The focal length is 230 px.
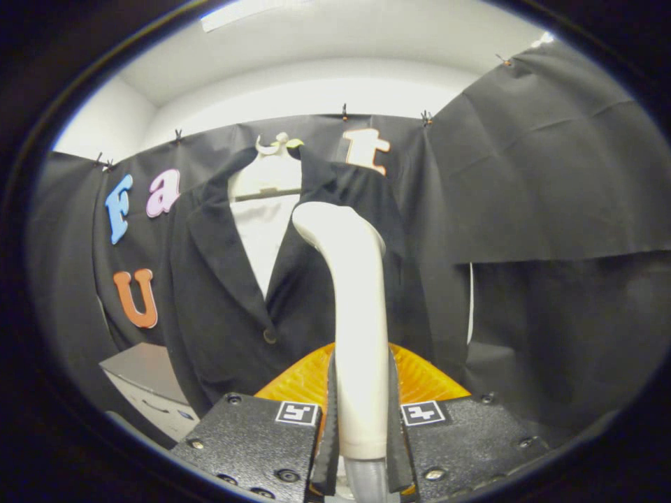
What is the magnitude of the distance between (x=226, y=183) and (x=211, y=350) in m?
0.306

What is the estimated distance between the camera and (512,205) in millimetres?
466

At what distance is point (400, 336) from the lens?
0.984 feet

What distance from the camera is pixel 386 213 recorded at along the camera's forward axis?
1.120 ft

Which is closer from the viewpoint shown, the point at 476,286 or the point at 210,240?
the point at 210,240

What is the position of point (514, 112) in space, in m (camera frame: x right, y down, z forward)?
(0.487, -0.474, 0.352)

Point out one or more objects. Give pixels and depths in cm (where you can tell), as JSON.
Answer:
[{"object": "garment steamer", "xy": [351, 307]}, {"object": "grey box", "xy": [142, 370]}, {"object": "jacket", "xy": [226, 300], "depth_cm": 28.4}, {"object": "grey hose stub", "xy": [366, 482]}, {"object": "pale hanger", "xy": [268, 178]}, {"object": "black cloth wall", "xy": [562, 161]}]

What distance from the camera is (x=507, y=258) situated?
50.1 centimetres

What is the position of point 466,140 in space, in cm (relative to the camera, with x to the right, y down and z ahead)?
(44.6, -46.3, 60.2)

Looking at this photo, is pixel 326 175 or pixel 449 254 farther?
pixel 449 254

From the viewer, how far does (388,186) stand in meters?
0.366

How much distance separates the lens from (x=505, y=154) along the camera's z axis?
44.7 centimetres

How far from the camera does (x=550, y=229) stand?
0.347 metres

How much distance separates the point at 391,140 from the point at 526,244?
0.758 m

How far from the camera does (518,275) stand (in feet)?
1.755

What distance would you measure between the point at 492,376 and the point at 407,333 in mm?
689

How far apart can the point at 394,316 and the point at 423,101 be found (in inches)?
48.12
